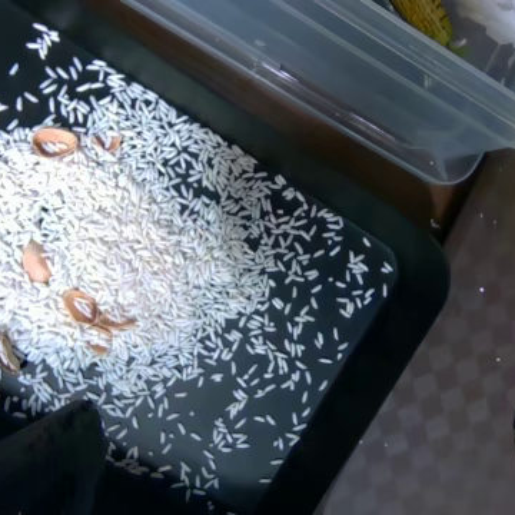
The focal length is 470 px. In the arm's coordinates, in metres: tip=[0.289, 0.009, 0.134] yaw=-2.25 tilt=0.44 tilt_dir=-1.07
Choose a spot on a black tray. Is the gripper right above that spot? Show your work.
Black tray: at (358, 391)
Going straight down, the gripper lands at: (255, 310)
Error right in the picture ≈ 0.052 m
Error up in the picture ≈ -0.040 m
Picture right, in the arm's axes = (cos(yaw), sin(yaw)) = (cos(-2.25), sin(-2.25)) = (-0.628, -0.778)
Picture up, in the arm's axes = (-sin(yaw), cos(yaw)) = (0.778, -0.628)
Move = error right * picture right + error up * picture up = 0.052 * (-0.628, -0.778) + (-0.040) * (0.778, -0.628) = (-0.064, -0.015) m
New position = tip + move = (0.289, 0.009) + (-0.064, -0.015) = (0.225, -0.006) m
Distance to move = sqrt((-0.064)^2 + (-0.015)^2) = 0.066 m
Lined up (within 0.02 m)? 0.066 >= 0.02, so no
